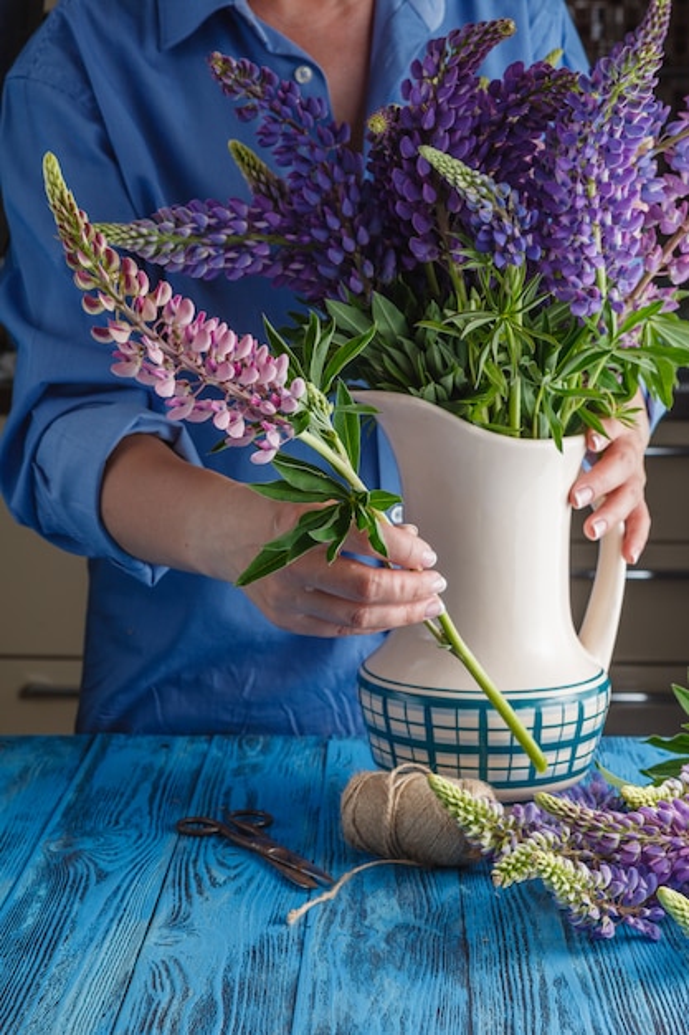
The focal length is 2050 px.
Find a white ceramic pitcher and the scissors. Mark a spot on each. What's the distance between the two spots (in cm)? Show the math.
White ceramic pitcher: pixel (493, 607), depth ≈ 131.3 cm
Scissors: pixel (256, 842), depth ≈ 129.8 cm
Offset in the image plane ≈ 21.1 cm
Depth offset = 131.3 - 129.8 = 1.5 cm
Straight-line distance = √(offset in the image plane² + depth offset²) = √(21.1² + 1.5²) = 21.2 cm
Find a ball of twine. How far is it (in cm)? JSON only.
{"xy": [405, 817], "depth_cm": 126.2}
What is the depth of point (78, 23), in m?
1.588
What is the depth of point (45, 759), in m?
1.471
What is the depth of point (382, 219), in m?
1.269
